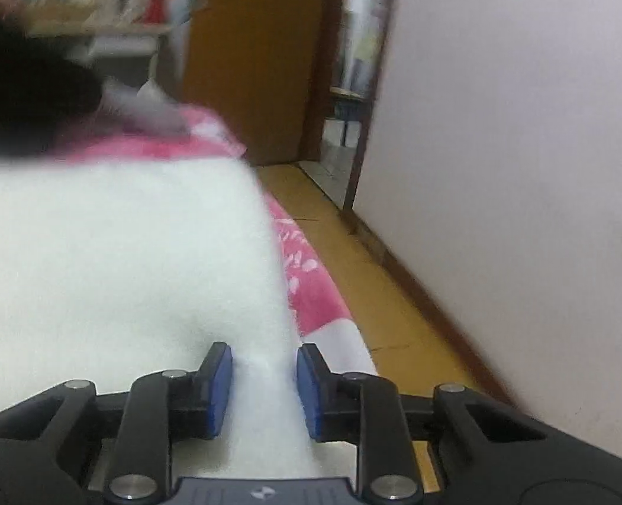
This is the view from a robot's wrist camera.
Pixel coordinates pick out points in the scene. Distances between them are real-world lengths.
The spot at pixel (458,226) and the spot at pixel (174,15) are 58.8 inches apart.
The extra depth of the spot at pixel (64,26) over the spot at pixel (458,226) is 10.8 inches.
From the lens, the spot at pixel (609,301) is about 28.7 inches away.
